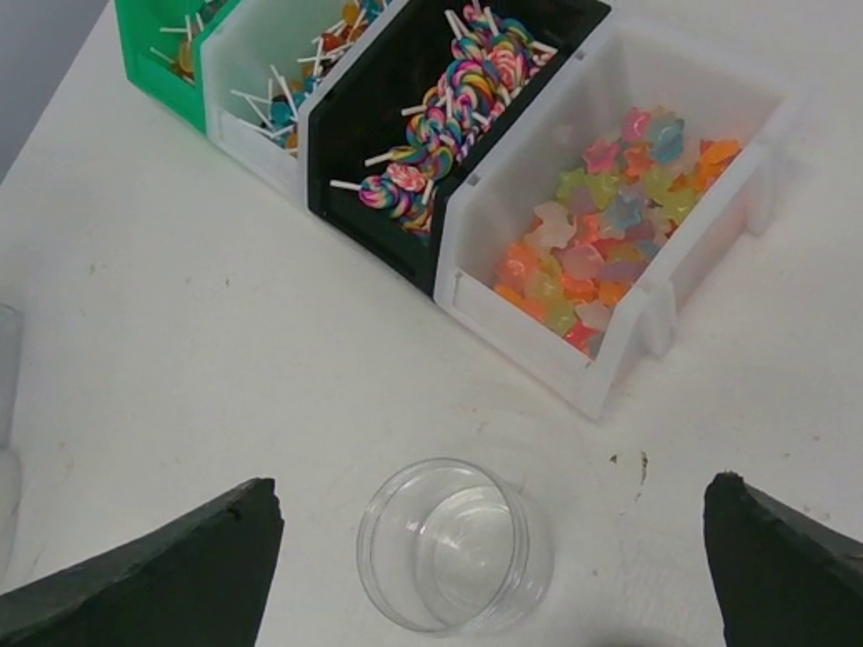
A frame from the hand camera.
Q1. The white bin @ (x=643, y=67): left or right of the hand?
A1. right

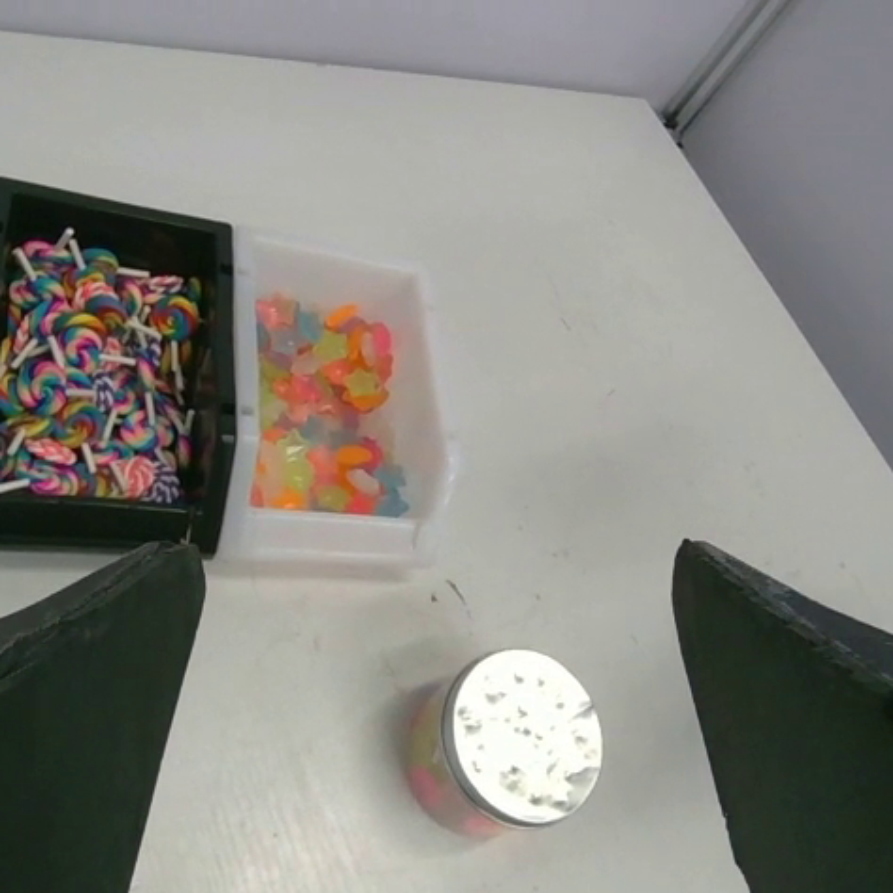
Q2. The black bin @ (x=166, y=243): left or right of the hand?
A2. left

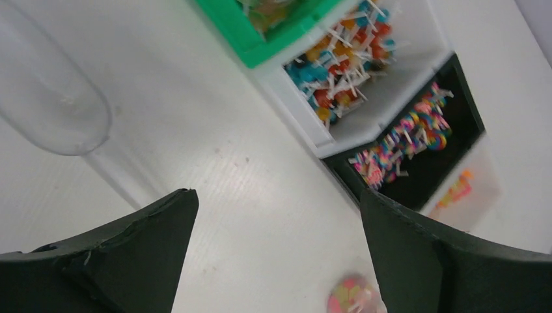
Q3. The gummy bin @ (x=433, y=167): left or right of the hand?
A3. right

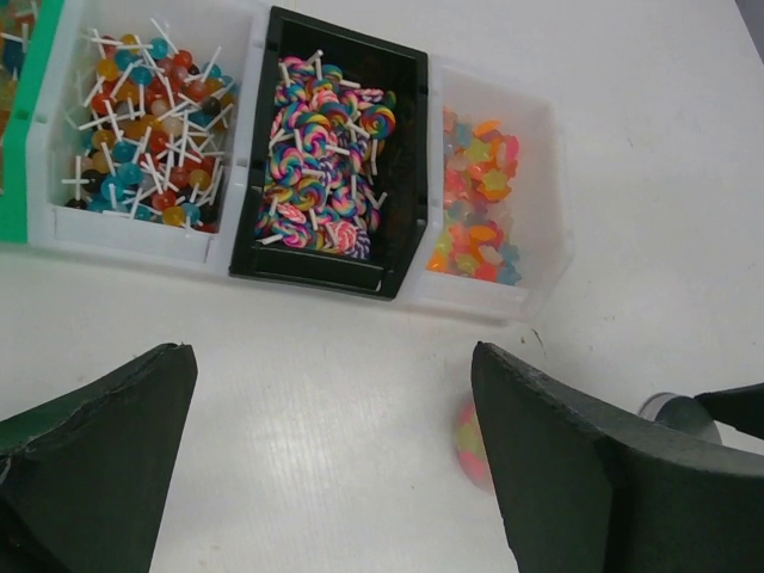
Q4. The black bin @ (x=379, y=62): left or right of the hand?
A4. right

